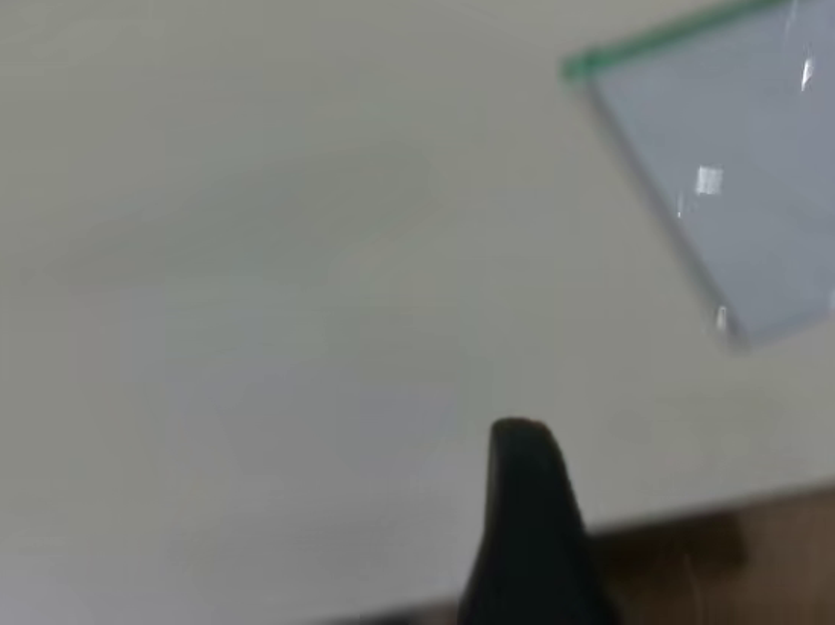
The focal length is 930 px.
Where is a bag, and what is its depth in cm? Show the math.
Position in the image: (755, 187)
Edges: (702, 12), (817, 320)
Span in pixels = √((817 − 702)² + (320 − 12)²) = 329 px
Actual span ≈ 23.7 cm
Depth = focal length × actual span / span in pixels = 930 × 23.7 / 329 = 67.0 cm
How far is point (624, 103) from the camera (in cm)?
64.9
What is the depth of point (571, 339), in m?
0.588
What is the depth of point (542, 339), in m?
0.589
